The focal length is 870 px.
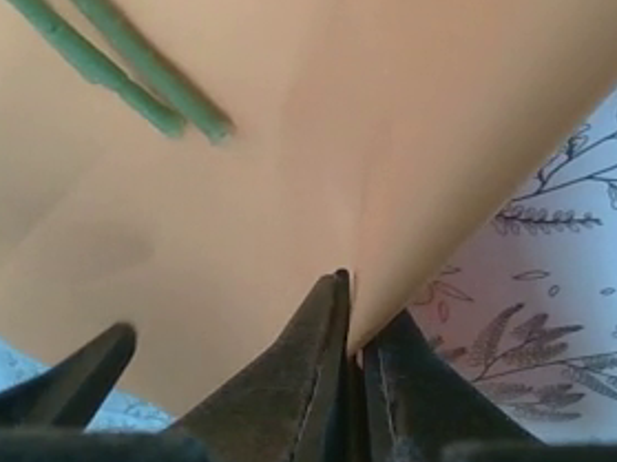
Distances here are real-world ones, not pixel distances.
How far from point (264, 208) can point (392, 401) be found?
141 millimetres

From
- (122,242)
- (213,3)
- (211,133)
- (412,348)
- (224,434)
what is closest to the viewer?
(224,434)

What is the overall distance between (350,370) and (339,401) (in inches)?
0.65

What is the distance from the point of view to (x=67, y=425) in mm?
228

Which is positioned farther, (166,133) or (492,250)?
(166,133)

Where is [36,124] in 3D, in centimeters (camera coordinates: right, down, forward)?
(-7.9, -3.1, 25.9)

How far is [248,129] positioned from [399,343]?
11.4 centimetres

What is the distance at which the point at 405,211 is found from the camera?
0.650 ft

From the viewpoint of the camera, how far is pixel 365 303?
0.13 meters

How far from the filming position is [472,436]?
82 mm

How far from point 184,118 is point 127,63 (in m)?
0.02

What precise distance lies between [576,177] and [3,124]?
176 mm

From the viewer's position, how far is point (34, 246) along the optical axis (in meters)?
0.30

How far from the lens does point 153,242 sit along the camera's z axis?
0.27 m

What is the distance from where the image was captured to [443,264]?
0.21m

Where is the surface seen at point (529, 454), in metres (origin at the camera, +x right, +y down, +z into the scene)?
(0.009, 0.009, 0.034)

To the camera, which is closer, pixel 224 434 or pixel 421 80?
pixel 224 434

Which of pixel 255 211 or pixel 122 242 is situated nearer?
pixel 255 211

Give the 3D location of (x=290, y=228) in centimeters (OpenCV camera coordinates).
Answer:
(-0.4, -0.1, 22.9)

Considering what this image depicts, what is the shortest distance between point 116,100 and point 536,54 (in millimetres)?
121

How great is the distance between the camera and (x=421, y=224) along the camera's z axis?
0.20 meters

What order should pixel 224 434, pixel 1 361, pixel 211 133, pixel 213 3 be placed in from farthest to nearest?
pixel 1 361, pixel 211 133, pixel 213 3, pixel 224 434

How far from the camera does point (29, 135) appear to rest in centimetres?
26.4
